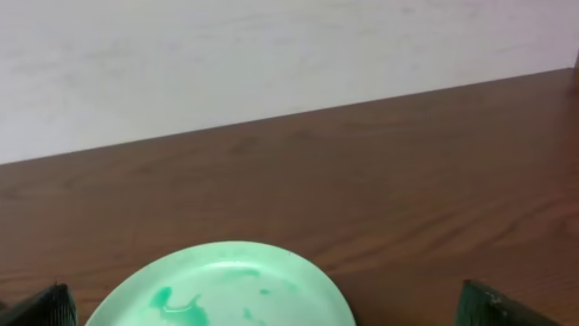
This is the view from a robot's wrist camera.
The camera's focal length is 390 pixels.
Estimate how far from the lens the spot at (57, 218) is. (in mm) Use a full sentence.
Answer: The distance between the lens and the spot at (57, 218) is 450mm.
Is it the case that the spot at (13, 8) lies farther from the camera than the plate at (227, 320)?
Answer: Yes
Nearer to camera: the spot at (532, 175), or the spot at (140, 284)? Use a full sentence.
Answer: Between the spot at (532, 175) and the spot at (140, 284), the one that comes first in depth is the spot at (140, 284).
Depth estimate for the spot at (333, 226), please. (in mm) Use a full sentence.
Answer: The distance between the lens and the spot at (333, 226) is 384mm.
How far into the scene is the spot at (410, 214), counting from the camera, in mm? Use a full sentence.
Answer: Relative to the camera, the spot at (410, 214) sits at a depth of 387mm.
i need the depth for the spot at (523, 318)
(in mm) Use a full sentence.
Answer: The distance between the lens and the spot at (523, 318) is 76mm.
distance the plate at (227, 320) and the spot at (333, 226)
(in mm) Use a full sentence.
Answer: Measured point to point, the plate at (227, 320) and the spot at (333, 226) are 143mm apart.
